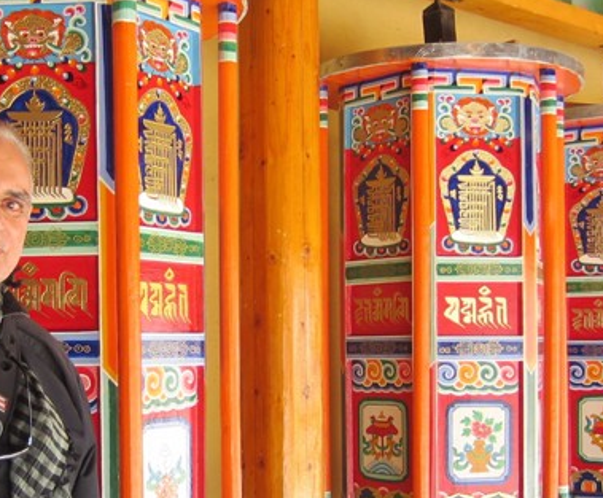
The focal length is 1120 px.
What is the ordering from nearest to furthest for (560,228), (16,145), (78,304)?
1. (16,145)
2. (78,304)
3. (560,228)

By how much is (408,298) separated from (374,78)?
0.63m

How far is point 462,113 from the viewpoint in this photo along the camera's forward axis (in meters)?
3.11

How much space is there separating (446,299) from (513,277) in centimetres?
21

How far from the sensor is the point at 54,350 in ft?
5.70

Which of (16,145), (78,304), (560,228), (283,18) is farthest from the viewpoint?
(560,228)

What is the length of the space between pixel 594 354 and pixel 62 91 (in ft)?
7.40

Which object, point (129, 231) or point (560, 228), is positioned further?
point (560, 228)

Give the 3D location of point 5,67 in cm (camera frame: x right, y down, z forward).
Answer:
(-58, -36, 219)

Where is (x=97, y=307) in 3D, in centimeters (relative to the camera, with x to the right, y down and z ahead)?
(-40, 12, 216)

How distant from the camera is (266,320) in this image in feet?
8.73

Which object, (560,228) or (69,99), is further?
(560,228)

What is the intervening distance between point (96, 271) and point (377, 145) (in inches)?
48.8

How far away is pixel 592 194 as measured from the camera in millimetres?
3869

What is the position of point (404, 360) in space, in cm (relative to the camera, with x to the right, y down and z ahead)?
(28, 31, 308)

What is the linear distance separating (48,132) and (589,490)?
235cm

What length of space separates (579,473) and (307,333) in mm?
1481

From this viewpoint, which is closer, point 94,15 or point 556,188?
point 94,15

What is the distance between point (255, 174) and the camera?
2.70m

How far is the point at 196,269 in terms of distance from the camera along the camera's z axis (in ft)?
7.78

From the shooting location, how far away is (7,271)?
1611 mm

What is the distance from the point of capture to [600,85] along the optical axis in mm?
4783

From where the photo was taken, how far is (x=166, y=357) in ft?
7.41
